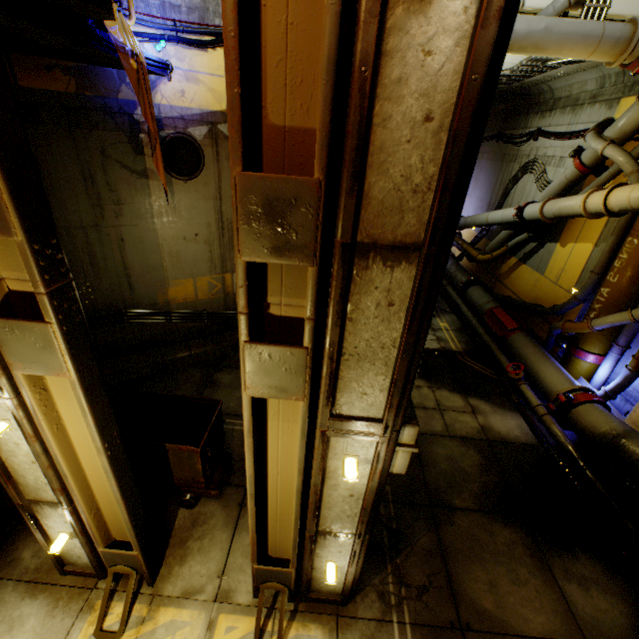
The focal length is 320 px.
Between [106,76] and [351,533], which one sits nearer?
[351,533]

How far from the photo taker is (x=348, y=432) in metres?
2.53

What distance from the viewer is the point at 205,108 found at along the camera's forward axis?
19.7 ft

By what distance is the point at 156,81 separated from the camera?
548 cm

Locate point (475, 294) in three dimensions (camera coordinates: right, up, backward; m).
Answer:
(5.61, 0.91, -11.48)

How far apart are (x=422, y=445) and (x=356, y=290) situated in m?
5.27

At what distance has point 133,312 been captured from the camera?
22.6 ft

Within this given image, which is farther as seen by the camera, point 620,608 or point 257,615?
point 620,608

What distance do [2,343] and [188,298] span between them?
533 cm

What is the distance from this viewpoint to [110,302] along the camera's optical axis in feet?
21.8

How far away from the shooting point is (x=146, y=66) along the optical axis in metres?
4.74

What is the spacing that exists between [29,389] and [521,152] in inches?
579

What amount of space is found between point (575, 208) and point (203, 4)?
830 cm

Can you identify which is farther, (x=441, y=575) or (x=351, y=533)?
(x=441, y=575)

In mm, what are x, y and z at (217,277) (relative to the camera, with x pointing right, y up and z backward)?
(-2441, 1012, -7621)

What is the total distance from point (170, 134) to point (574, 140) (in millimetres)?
10496

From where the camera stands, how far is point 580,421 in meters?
6.31

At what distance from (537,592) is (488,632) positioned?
952 millimetres

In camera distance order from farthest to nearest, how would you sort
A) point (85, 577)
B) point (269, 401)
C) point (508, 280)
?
point (508, 280), point (85, 577), point (269, 401)

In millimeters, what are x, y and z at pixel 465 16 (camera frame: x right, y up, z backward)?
(626, 1297, -1367)

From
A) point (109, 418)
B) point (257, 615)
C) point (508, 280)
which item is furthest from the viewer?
point (508, 280)

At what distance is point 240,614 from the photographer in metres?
3.81

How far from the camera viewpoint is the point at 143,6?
5008 millimetres
